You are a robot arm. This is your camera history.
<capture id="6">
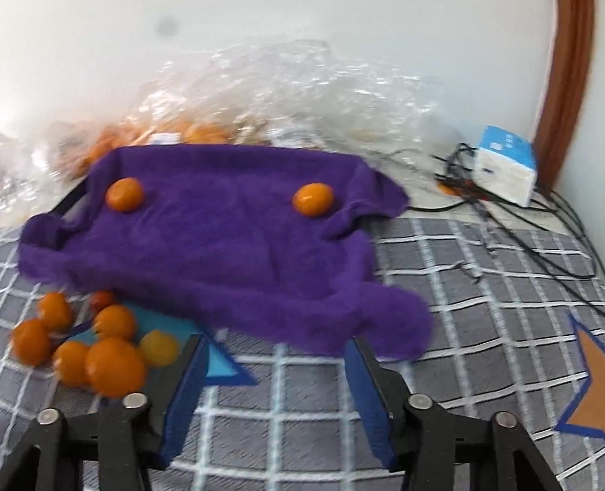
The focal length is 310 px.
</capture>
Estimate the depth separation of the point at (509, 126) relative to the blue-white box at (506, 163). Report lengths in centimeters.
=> Approximately 11.1 centimetres.
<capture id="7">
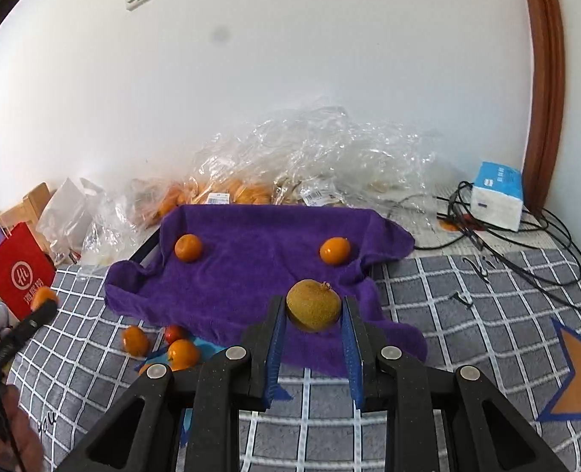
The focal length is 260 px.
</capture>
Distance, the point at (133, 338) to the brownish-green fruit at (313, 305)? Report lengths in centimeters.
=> 23.5 centimetres
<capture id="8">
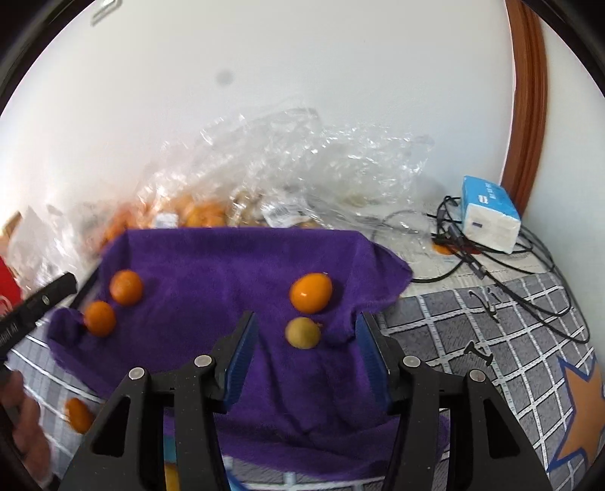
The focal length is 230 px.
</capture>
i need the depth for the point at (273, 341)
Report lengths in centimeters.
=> Around 17.5 centimetres.
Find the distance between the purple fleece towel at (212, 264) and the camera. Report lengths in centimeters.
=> The purple fleece towel at (212, 264) sits about 24.6 centimetres away.
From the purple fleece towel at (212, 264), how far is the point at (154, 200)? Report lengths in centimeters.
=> My estimate is 17.3 centimetres.
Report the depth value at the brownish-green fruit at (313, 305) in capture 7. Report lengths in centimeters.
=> It's 10.7 centimetres away.
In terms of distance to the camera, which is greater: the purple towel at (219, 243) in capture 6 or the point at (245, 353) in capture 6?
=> The more distant is the purple towel at (219, 243) in capture 6.
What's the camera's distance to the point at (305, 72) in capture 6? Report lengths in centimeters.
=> Its depth is about 37.3 centimetres.
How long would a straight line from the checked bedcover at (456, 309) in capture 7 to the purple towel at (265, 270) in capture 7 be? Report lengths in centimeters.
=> About 22.3 centimetres.
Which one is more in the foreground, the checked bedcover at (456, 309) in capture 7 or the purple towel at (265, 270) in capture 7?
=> The checked bedcover is closest.
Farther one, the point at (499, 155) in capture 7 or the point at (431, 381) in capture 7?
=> The more distant is the point at (499, 155) in capture 7.
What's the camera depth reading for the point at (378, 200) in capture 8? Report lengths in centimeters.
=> 30.4 centimetres from the camera.
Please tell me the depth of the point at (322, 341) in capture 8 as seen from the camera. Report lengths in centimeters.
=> The camera is 16.4 centimetres from the point at (322, 341) in capture 8.
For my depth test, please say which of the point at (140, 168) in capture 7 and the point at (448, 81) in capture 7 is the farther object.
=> The more distant is the point at (140, 168) in capture 7.
